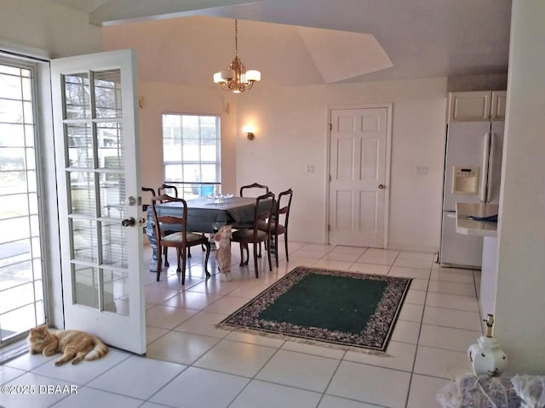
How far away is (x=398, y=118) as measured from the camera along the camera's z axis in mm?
5867

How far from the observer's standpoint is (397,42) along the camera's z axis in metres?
4.20

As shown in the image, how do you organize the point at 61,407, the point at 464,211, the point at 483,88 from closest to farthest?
the point at 61,407, the point at 464,211, the point at 483,88

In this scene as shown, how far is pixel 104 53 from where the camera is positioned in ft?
8.71

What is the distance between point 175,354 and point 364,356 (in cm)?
126

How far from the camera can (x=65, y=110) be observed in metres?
2.89

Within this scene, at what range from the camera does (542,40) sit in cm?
219

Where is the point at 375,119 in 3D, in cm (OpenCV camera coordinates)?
(145, -118, 599)

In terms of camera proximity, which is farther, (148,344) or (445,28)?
(445,28)

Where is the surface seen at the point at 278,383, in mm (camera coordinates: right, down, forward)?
(37, 1055, 2508)

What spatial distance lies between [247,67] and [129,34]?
1663 mm

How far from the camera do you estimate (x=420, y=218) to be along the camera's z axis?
5.90 meters

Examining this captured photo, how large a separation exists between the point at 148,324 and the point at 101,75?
1.89 meters

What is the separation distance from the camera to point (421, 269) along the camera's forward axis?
16.5 ft

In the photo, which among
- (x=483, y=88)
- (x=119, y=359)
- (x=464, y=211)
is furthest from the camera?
(x=483, y=88)

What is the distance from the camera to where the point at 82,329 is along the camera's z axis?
3.02 meters

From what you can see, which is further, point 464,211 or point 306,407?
point 464,211

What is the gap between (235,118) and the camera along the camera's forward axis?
6875 mm

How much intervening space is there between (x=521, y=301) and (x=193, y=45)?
5038 mm

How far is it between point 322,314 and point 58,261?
2.09 m

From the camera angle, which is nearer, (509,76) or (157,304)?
(509,76)

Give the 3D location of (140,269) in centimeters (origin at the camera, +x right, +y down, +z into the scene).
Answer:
(-83, 42, 271)

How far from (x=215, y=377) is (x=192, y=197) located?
4.33 meters
